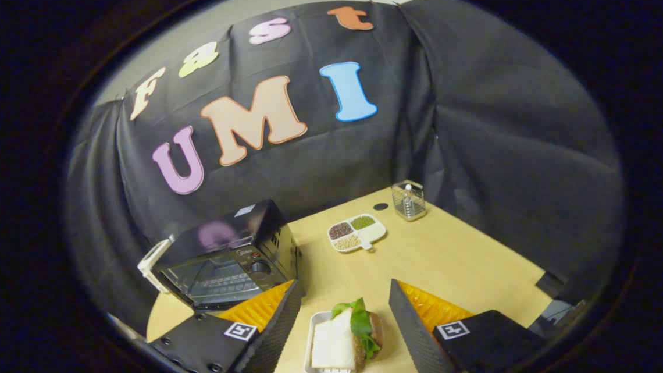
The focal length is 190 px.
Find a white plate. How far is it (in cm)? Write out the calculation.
Position in the image: (372, 231)
Edge pixels: (331, 244), (382, 224)
Size in pixels = sqrt((382 - 331)^2 + (244 - 224)^2) = 55 px
Real size: about 15.7 cm
Distance from the camera = focal length * real size / size in pixels = 190 * 15.7 / 55 = 54.2 cm
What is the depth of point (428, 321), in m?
0.077
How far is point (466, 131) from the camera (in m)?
0.645
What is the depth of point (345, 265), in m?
0.436
